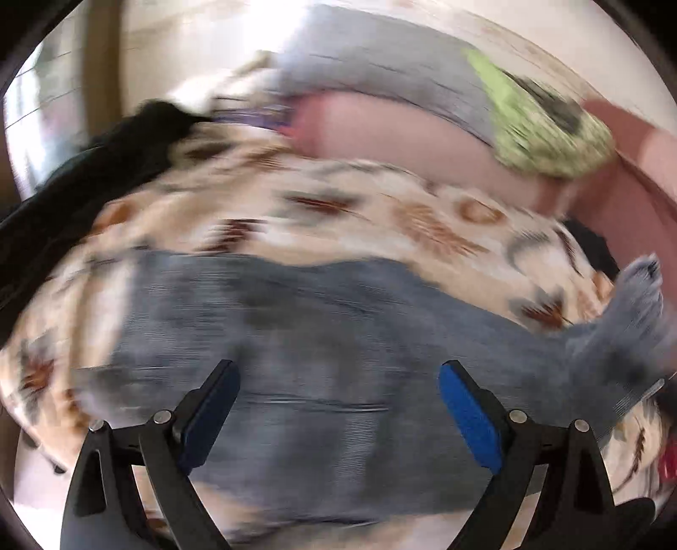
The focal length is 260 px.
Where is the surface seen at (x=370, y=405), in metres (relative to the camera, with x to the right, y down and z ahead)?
(0.027, 0.092, 0.193)

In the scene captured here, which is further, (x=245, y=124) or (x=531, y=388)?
(x=245, y=124)

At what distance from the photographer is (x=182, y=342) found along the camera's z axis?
0.186m

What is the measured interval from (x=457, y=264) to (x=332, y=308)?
0.692ft

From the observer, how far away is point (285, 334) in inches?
8.15

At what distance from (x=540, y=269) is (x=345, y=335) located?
40.4cm

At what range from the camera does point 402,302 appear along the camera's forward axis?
0.837 ft

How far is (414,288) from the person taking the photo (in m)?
0.267

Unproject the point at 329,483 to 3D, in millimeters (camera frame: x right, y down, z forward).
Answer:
(-5, 134, 145)

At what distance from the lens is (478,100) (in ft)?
1.394

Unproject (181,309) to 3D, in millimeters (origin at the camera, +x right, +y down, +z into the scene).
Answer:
(-133, 16, 195)

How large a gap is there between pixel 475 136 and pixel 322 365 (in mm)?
641

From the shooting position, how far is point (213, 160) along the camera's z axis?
476mm

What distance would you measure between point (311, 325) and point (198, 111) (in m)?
0.690

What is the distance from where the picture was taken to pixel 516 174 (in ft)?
1.708

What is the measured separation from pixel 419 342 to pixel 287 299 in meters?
0.130

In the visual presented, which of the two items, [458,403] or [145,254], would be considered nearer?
[458,403]

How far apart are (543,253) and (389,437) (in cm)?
49.4

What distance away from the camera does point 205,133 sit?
1.752 ft

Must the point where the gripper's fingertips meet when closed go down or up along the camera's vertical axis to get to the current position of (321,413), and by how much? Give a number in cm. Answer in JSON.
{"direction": "down", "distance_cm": 5.7}

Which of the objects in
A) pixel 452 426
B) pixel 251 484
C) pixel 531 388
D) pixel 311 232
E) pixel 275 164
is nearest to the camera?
pixel 251 484

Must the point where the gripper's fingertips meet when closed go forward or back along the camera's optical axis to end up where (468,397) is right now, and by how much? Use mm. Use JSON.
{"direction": "back", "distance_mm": 52}

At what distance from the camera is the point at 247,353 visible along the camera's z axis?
190 mm

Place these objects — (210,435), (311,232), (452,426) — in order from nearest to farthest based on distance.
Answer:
(210,435) < (452,426) < (311,232)

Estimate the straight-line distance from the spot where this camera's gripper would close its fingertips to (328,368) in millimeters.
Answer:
81

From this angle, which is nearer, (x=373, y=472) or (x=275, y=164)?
(x=373, y=472)

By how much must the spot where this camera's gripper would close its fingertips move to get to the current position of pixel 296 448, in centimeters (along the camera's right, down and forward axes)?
(-2.8, 7.5, 2.6)
